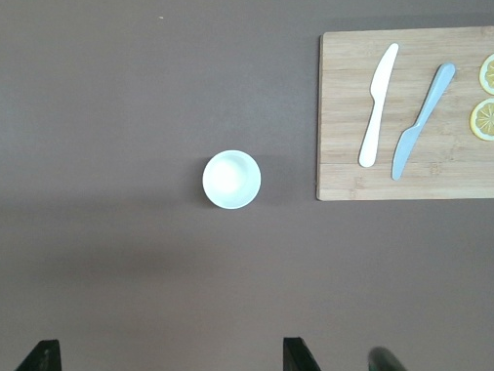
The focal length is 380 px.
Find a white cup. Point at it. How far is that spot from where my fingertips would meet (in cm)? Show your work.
Where the fingertips would meet: at (171, 344), depth ~ 16.4 cm
White cup: at (231, 176), depth ~ 56.4 cm
Forward = object depth - fingertip depth = 56.4 - 16.4 = 40.0 cm
Right of the fingertips ~ 6.4 cm
Down from the fingertips ~ -10.5 cm
Distance = sqrt(forward**2 + right**2 + down**2) = sqrt(40.0**2 + 6.4**2 + (-10.5)**2) = 41.8 cm
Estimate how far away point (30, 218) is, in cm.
59.5
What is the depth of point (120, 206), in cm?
58.8
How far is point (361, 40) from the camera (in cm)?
52.9
